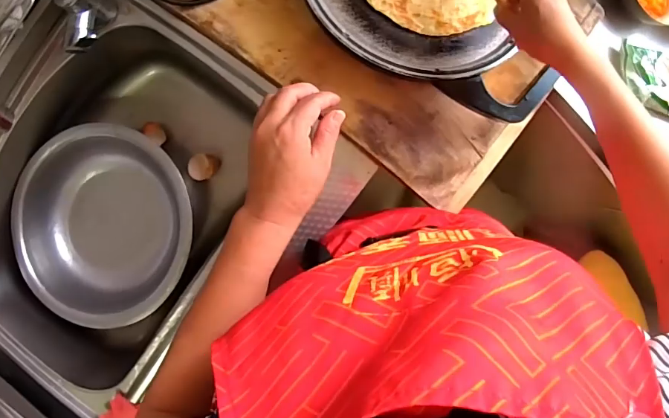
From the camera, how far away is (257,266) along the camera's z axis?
0.39 meters

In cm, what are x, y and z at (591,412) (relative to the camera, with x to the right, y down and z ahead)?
(10.5, 7.9, 15.0)

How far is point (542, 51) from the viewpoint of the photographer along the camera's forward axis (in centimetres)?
37.1

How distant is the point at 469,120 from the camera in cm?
57.0

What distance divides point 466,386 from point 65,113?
73.9 cm

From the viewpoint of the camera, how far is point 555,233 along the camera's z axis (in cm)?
158.2

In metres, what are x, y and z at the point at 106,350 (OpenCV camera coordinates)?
(-0.400, 0.241, 0.702)

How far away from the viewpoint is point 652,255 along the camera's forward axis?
1.046 feet

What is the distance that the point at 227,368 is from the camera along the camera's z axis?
24.7 centimetres

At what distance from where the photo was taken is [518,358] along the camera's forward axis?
0.17 m

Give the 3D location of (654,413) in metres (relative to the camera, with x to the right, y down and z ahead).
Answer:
(0.148, 0.089, 0.156)

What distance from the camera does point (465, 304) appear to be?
201mm

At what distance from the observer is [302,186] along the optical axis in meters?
0.39
